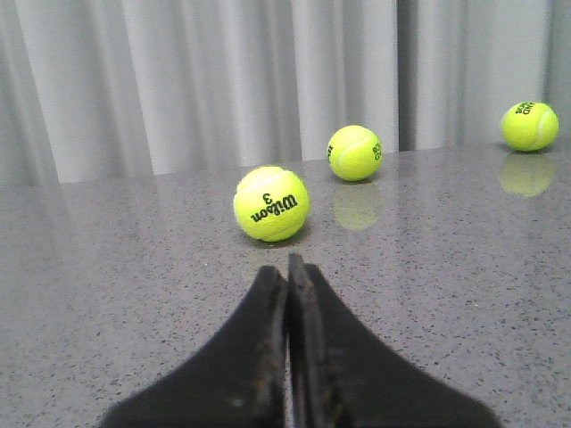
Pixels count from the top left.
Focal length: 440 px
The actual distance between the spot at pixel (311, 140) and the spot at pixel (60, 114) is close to 36.6 centimetres.
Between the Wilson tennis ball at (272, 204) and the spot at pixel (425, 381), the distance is 30.1 centimetres.
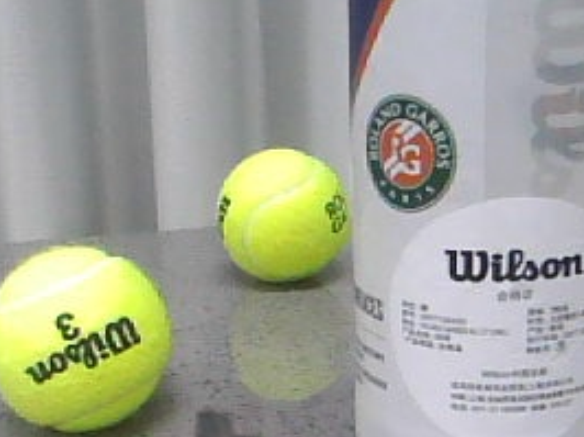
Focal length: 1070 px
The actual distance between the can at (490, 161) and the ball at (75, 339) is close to 15.9 centimetres.
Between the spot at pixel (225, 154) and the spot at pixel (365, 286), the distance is 37.5 centimetres.
